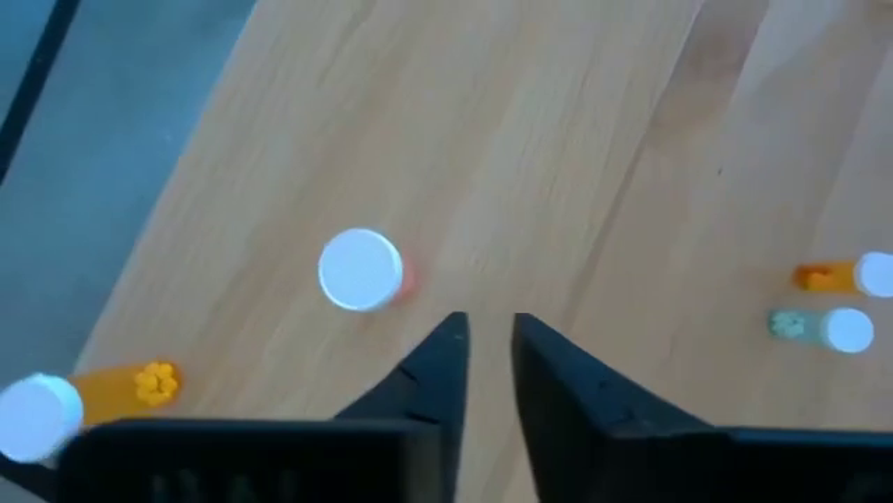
<question>Considering only the white cap near x=42, y=405 and the whitish cap near x=847, y=327, is the white cap near x=42, y=405 in the foreground or the background?</question>
<answer>the foreground</answer>
<question>Wiping the photo from its left edge toward its right edge, which gets reached sooner, the white cap near x=42, y=405 or the whitish cap near x=847, y=327?</question>
<answer>the white cap</answer>
<question>If one person said the white cap near x=42, y=405 is left of the whitish cap near x=847, y=327 and another said the whitish cap near x=847, y=327 is left of the white cap near x=42, y=405, which claim would be wrong, the second claim or the first claim?</question>
<answer>the second claim</answer>
